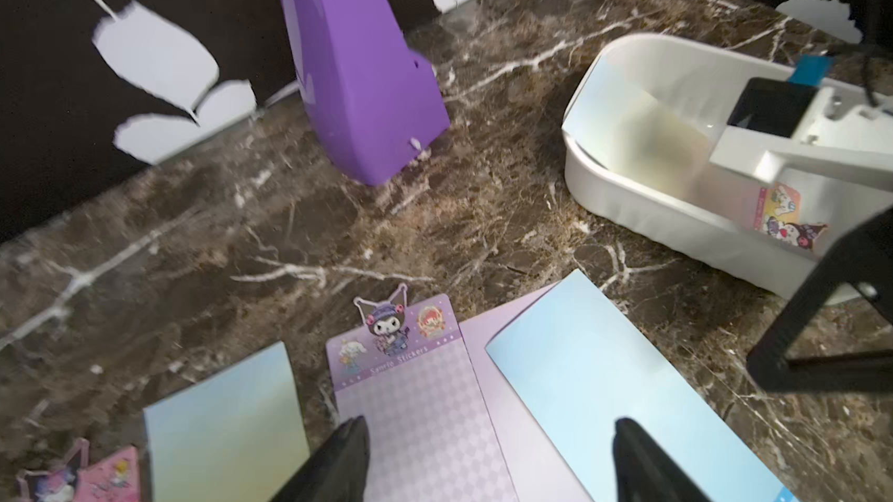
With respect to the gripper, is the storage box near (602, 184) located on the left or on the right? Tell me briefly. Right for the storage box near (602, 184).
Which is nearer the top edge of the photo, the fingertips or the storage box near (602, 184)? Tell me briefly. The storage box near (602, 184) is closer to the top edge than the fingertips.
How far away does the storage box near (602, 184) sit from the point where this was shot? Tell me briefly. The depth is 26.7 centimetres.
